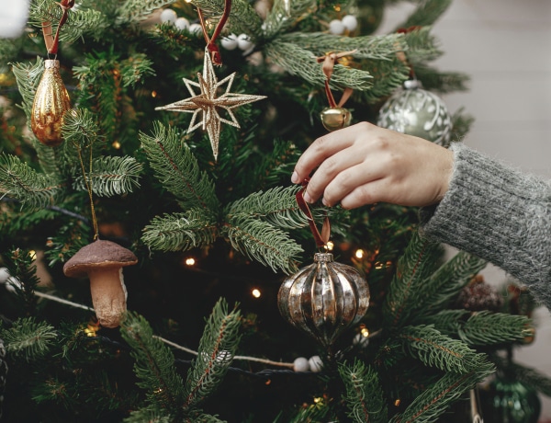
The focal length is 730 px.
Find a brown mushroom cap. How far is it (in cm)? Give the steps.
Pixel: (98, 258)
Opposite edges: (63, 266), (133, 253)
Size in pixels = √((133 − 63)² + (266 − 253)²) = 71 px
True size ≈ 6.6 cm
Depth = focal length × true size / size in pixels = 730 × 6.6 / 71 = 67.9 cm
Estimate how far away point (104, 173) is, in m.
0.715
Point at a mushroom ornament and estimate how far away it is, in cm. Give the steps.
Pixel: (103, 278)
Opposite edges: (95, 241), (116, 326)
Size in pixels = √((116 − 95)² + (326 − 241)²) = 88 px
True size ≈ 8.4 cm
Depth = focal length × true size / size in pixels = 730 × 8.4 / 88 = 69.7 cm
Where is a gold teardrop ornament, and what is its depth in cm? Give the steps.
Pixel: (50, 106)
Opposite edges: (47, 144), (53, 60)
Size in pixels = √((53 − 47)² + (144 − 60)²) = 84 px
True size ≈ 8.0 cm
Depth = focal length × true size / size in pixels = 730 × 8.0 / 84 = 69.5 cm
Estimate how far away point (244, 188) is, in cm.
78.6
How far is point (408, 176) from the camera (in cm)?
67.8
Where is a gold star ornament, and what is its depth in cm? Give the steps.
Pixel: (210, 103)
Opposite edges: (208, 51), (214, 158)
Size in pixels = √((214 − 208)² + (158 − 51)²) = 107 px
True size ≈ 10.4 cm
Depth = focal length × true size / size in pixels = 730 × 10.4 / 107 = 71.0 cm
